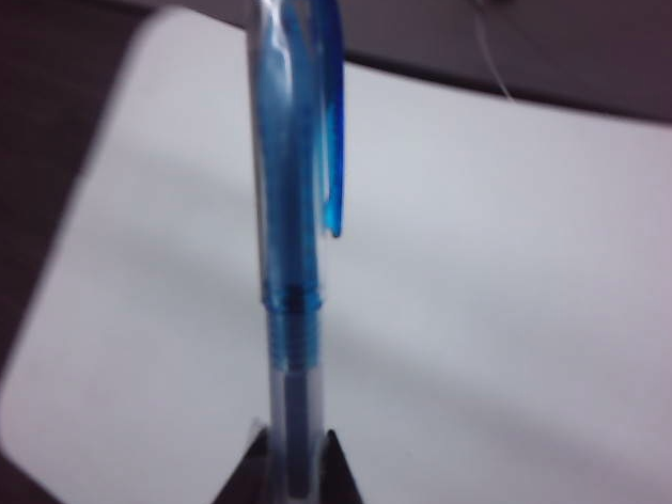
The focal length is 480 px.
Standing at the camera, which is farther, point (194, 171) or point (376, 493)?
point (194, 171)

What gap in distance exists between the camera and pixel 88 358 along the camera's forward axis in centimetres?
43.1

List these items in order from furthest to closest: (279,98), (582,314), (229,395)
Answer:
(229,395)
(582,314)
(279,98)

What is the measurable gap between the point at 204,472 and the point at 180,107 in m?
0.311

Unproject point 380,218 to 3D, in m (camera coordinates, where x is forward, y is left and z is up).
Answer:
(0.369, -0.034, 0.026)

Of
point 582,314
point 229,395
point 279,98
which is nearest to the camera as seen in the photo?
point 279,98

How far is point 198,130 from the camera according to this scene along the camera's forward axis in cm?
43.5

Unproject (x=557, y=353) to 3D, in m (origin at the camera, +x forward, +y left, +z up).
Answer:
(0.313, -0.143, -0.066)

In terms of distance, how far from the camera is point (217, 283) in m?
0.403

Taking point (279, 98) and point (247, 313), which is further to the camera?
point (247, 313)

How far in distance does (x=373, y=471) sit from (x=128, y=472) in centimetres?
20.5

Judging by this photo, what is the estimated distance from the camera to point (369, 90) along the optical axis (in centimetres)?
39.0

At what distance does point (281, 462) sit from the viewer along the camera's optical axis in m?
0.096

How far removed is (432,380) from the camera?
1.094 ft

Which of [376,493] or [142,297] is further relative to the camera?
[142,297]

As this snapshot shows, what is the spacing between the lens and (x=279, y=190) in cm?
9.2

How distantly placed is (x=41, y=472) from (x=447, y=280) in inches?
15.33

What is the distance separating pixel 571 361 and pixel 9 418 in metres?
0.481

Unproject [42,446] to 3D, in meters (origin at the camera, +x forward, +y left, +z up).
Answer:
(0.435, 0.260, -0.173)

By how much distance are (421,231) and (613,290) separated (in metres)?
0.130

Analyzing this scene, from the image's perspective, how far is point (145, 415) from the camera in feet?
1.318

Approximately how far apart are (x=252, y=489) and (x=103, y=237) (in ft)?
1.385

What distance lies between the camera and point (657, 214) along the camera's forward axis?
0.309 metres
